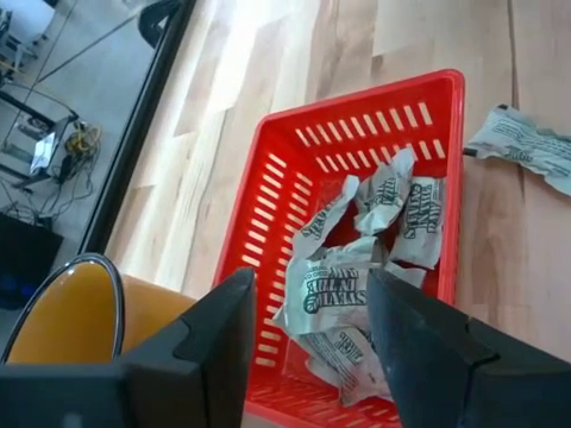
Prompt: Quick one: depth of point (548, 79)?
[1] 36.6 cm [2] 68.1 cm [3] 19.7 cm
Response: [3]

Prompt: What's the z-distance of point (538, 203) from the camera?
[1] 17.6 cm [2] 10.0 cm
Response: [1]

Prompt: What's the depth of point (67, 145) in this frame?
[1] 276.0 cm [2] 125.9 cm
Response: [1]

Prompt: point (412, 104) or point (133, 245) nearer to camera
[1] point (133, 245) [2] point (412, 104)
Response: [2]

Prompt: Find the distance between point (355, 121) and the camera.
[1] 32.2 cm [2] 51.5 cm [3] 20.2 cm
Response: [3]

Prompt: How far is point (495, 220) from where the picture was taken?
[1] 8.4 cm [2] 18.4 cm [3] 87.7 cm [4] 40.1 cm
Response: [2]

Prompt: How far would I have to move to get from point (67, 145) to point (495, 220) in a straight line?
[1] 606.3 cm [2] 160.7 cm [3] 1177.6 cm [4] 312.2 cm
Response: [4]

